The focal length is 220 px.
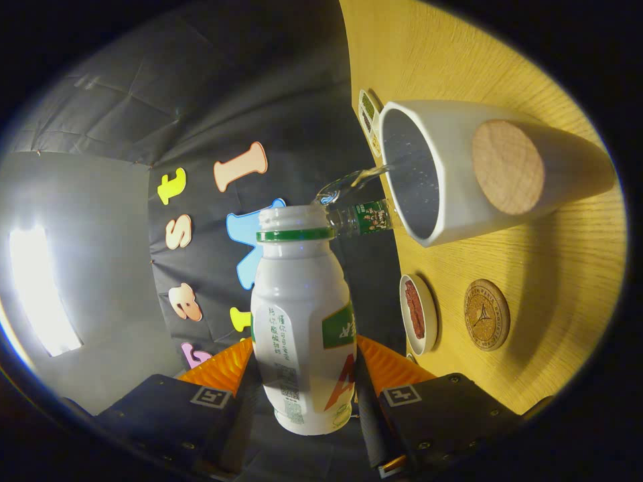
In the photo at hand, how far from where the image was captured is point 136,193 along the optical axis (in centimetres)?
112.1

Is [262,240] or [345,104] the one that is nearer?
[262,240]

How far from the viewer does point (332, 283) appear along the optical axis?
0.10m

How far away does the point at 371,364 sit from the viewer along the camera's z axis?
0.306ft

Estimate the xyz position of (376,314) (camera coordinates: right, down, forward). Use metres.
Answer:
(0.195, 0.297, 0.719)

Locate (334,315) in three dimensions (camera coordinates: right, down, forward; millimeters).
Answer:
(6, 38, 92)

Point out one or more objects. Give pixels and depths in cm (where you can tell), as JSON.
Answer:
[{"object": "coaster", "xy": [485, 315], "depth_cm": 15.8}, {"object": "cup", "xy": [451, 175]}, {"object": "bench", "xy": [479, 60]}, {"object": "bottle", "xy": [303, 321], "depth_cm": 8.6}, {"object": "small dish", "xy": [417, 315], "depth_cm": 33.1}]

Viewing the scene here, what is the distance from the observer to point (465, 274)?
20.5cm

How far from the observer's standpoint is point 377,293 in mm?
722

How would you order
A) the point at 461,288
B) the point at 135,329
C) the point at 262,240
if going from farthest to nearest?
the point at 135,329 > the point at 461,288 > the point at 262,240

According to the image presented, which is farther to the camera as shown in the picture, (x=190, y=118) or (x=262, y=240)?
(x=190, y=118)

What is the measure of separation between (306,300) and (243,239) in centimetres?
81.1

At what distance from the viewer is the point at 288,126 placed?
774mm

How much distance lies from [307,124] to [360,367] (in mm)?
904

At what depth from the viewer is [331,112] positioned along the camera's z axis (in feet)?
2.42

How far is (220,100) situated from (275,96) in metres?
0.31

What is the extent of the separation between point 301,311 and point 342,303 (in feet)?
0.07

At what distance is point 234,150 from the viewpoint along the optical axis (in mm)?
829
